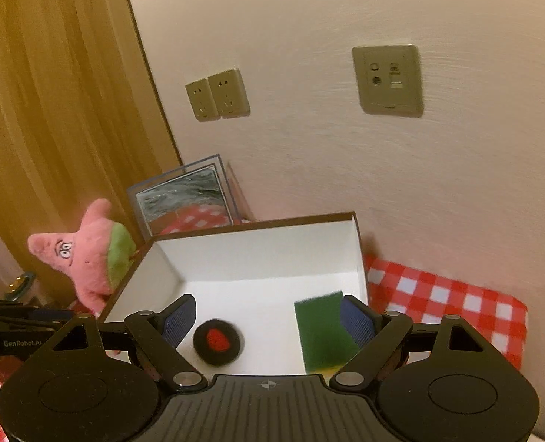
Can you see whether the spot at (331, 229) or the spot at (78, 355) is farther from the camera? the spot at (331, 229)
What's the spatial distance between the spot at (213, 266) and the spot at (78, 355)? around 42.1 cm
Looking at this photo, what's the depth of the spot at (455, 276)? around 35.6 cm
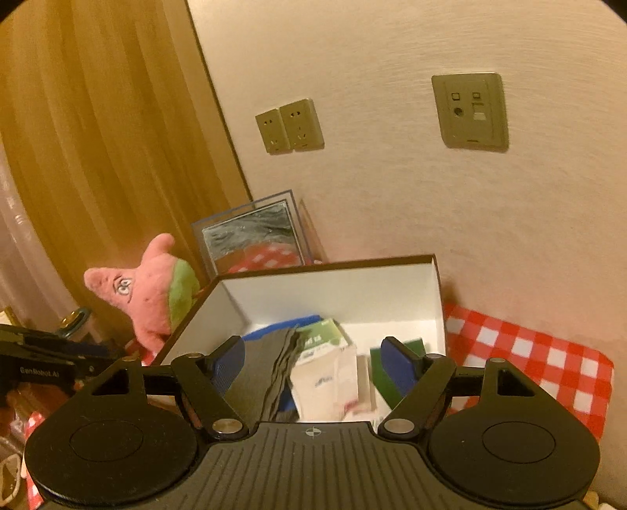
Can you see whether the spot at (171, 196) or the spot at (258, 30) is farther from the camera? the spot at (171, 196)
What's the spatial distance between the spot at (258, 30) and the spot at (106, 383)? around 56.8 cm
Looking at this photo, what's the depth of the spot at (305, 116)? around 44.0 cm
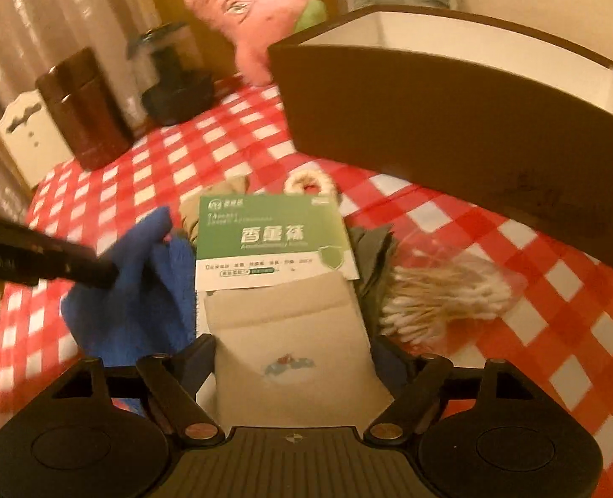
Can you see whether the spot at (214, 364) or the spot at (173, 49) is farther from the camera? the spot at (173, 49)
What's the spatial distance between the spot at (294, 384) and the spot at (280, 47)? around 24.8 cm
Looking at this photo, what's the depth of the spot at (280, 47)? around 22.5 cm
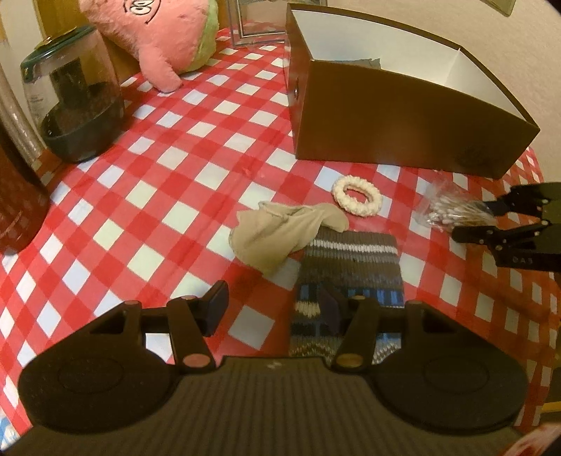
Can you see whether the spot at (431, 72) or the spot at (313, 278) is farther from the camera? the spot at (431, 72)
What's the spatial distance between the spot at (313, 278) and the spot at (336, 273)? around 1.9 cm
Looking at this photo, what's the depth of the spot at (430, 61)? around 35.9 cm
